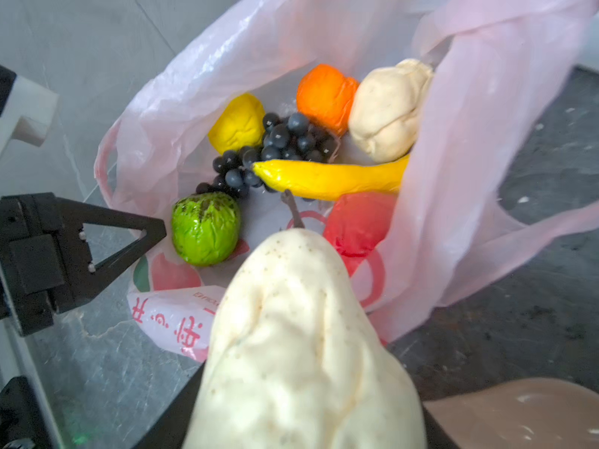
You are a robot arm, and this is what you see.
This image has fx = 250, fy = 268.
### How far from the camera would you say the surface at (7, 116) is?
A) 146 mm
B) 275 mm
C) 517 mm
A)

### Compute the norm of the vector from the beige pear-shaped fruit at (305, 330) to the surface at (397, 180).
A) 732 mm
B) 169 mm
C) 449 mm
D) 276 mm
B)

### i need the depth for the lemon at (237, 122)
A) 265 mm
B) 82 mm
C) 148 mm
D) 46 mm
A)

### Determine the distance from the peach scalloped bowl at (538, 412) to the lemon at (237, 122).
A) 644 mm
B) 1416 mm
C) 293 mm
C)

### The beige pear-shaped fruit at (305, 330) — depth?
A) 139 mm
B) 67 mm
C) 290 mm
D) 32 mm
B)

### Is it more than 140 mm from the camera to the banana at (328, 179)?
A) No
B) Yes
B)

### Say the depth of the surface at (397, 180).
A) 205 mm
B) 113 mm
A)

